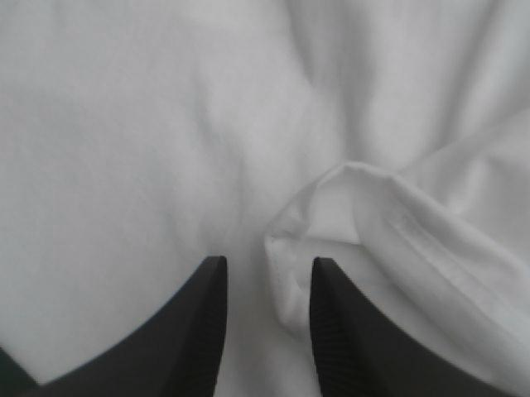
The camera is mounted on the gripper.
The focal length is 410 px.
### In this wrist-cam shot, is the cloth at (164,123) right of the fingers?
No

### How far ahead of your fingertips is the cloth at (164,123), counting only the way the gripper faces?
7.0 cm

